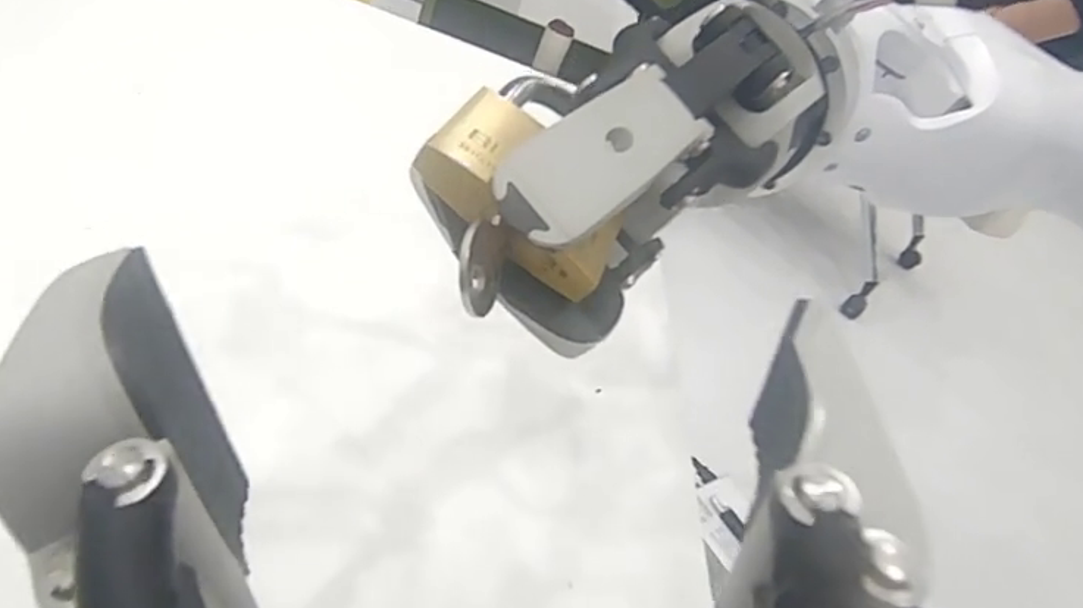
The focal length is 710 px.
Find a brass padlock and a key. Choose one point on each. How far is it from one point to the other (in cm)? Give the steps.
Brass padlock: at (475, 149), depth ≈ 14.3 cm
Key: at (481, 270), depth ≈ 14.4 cm
Offset across the image ≈ 2.5 cm
Depth offset = 14.4 − 14.3 = 0.1 cm
Distance = √(offset across the image² + depth offset²) = √(2.5² + 0.1²) = 2.5 cm
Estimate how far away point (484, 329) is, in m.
0.392
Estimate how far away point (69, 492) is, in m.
0.089
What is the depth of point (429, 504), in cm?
30.0
